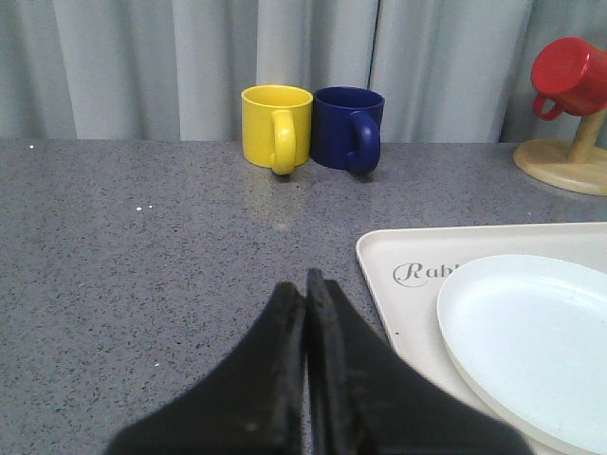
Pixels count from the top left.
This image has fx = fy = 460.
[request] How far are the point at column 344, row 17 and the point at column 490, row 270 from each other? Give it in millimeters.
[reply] 364
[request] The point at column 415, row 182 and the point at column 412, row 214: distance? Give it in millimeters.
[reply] 80
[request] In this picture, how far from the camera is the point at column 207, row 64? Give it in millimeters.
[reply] 594
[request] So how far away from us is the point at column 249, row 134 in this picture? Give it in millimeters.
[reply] 571
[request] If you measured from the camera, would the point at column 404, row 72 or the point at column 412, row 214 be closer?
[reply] point at column 412, row 214
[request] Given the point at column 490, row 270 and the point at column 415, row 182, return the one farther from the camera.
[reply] point at column 415, row 182
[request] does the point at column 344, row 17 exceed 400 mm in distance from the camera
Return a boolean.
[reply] True
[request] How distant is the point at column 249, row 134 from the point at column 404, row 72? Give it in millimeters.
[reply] 230
